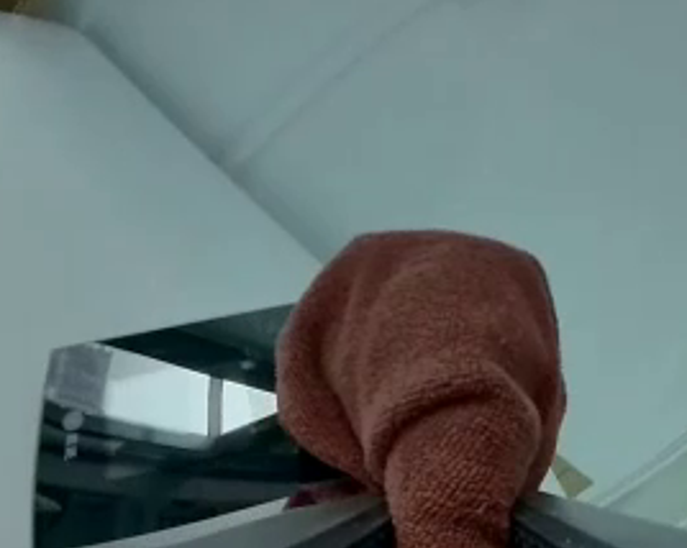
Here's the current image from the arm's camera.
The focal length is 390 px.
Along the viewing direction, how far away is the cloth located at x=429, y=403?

Approx. 84 mm.

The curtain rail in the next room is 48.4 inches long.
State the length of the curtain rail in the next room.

The curtain rail in the next room is 48.4 inches long.

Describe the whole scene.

A reddish-brown, towel-like cloth is bunched up between the gripper's jaws at the bottom of the view. Behind it are plain, pale surfaces with a bluish-grey tint, and a dark, glossy panel on the left shows bright reflections.

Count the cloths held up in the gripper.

There is one cloth in the gripper.

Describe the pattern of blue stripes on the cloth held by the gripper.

No blue stripes; it's plain reddish-brown.

